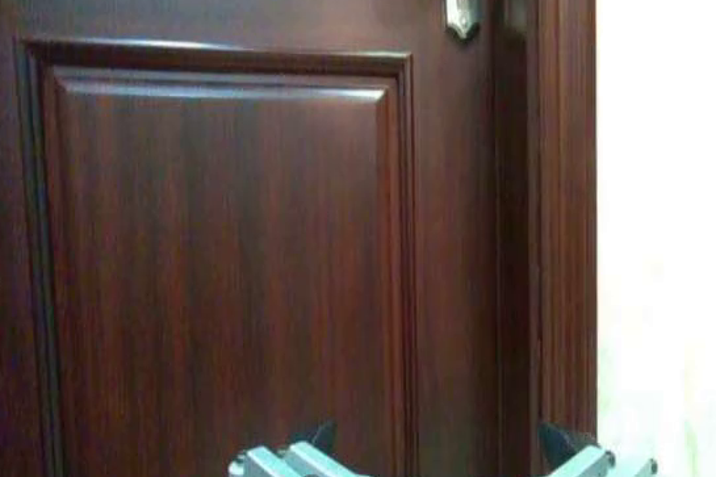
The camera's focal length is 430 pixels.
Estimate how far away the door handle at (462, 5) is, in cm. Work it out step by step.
True size ≈ 4.3 cm
Edge pixels: (446, 5), (478, 5)
Size in the image = 478 - 446 = 32 px
Distance = focal length × true size / size in the image = 430 × 4.3 / 32 = 57.8 cm
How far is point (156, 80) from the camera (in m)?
0.494
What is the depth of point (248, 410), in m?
0.531
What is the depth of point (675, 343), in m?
0.526
